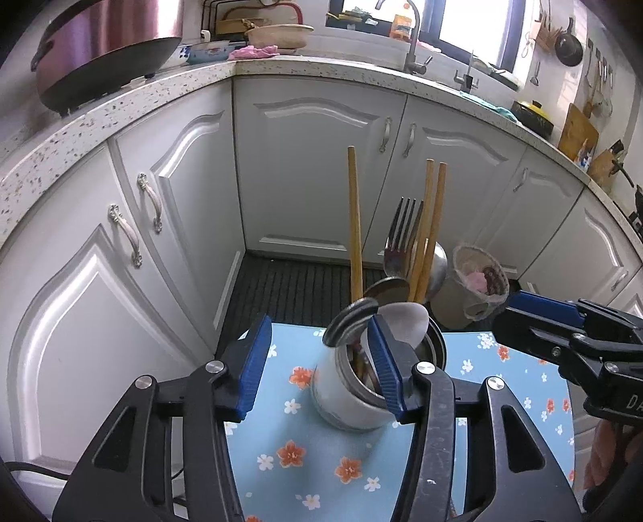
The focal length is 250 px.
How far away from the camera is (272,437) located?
0.211m

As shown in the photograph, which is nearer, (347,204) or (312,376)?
(312,376)

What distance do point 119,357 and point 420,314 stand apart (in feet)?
1.214

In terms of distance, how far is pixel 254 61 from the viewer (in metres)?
0.433

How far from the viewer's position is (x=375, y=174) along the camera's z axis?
695mm

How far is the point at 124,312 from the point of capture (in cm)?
26.5

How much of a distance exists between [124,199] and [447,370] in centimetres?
48.3

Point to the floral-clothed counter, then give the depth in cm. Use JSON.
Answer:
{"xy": [322, 462], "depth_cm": 19.6}

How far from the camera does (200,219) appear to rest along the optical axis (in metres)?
0.509

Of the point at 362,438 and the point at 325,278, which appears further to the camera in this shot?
the point at 325,278

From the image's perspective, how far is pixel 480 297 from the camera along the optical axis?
0.675 metres

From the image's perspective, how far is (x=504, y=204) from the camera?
2.342 ft

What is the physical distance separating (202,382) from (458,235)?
0.992 meters

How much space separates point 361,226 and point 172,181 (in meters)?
0.645

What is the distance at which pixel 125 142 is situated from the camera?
0.701 ft

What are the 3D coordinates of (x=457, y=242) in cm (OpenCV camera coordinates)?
(55.8, -8.1, 88.0)

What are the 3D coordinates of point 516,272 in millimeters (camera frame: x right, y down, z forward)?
(1029, 50, 983)

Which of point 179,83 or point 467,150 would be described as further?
point 467,150
